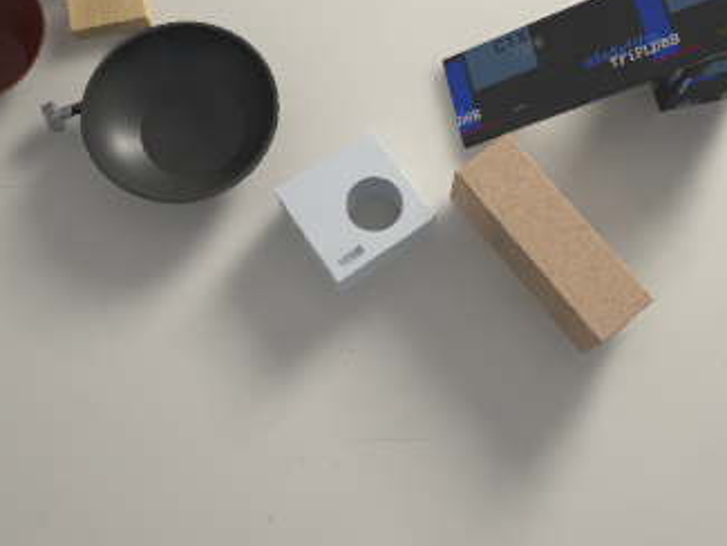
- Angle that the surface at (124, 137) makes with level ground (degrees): 38
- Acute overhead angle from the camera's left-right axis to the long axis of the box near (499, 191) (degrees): 52
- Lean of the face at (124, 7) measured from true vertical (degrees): 89
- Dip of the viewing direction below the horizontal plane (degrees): 77
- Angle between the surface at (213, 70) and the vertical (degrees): 53
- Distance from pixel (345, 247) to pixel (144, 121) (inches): 7
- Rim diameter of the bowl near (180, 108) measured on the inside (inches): 5
